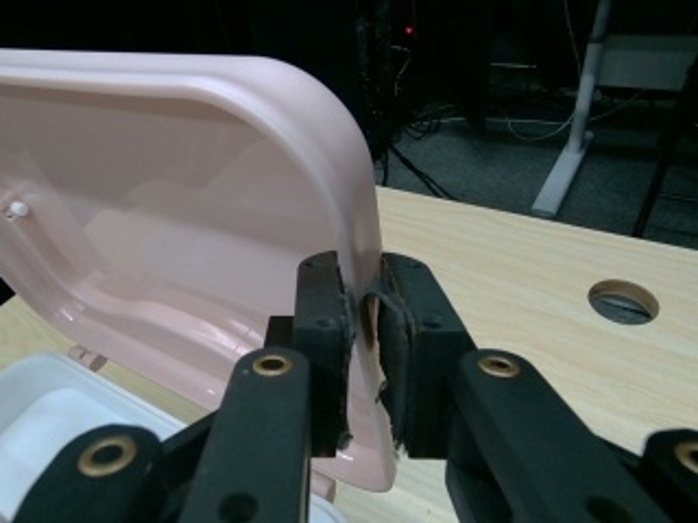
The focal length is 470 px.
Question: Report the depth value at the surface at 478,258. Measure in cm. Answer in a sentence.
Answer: The surface at 478,258 sits 45.2 cm from the camera.

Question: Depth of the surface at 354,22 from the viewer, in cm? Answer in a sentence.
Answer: In camera coordinates, the surface at 354,22 has a depth of 134.1 cm.

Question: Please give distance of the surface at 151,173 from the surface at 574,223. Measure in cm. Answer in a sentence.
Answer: The surface at 151,173 and the surface at 574,223 sit about 146.1 cm from each other.

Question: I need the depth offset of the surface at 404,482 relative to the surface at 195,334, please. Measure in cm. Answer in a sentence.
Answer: The surface at 404,482 is farther from the camera than the surface at 195,334 by 9.7 cm.

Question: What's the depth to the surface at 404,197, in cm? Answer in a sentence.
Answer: The picture puts the surface at 404,197 at a depth of 53.9 cm.

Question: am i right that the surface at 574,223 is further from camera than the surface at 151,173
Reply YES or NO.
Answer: YES

